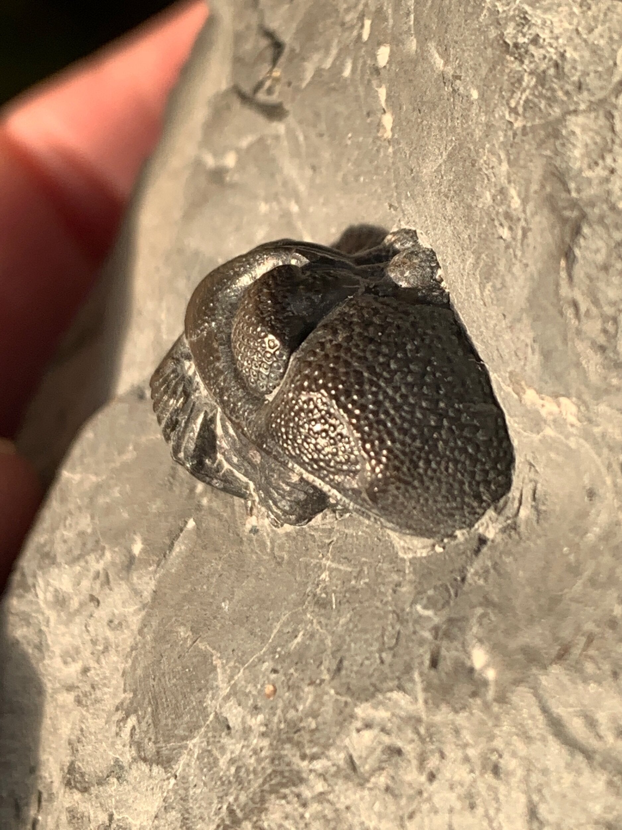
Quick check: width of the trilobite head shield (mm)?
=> about 23 mm
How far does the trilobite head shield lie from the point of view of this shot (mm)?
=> about 78 mm
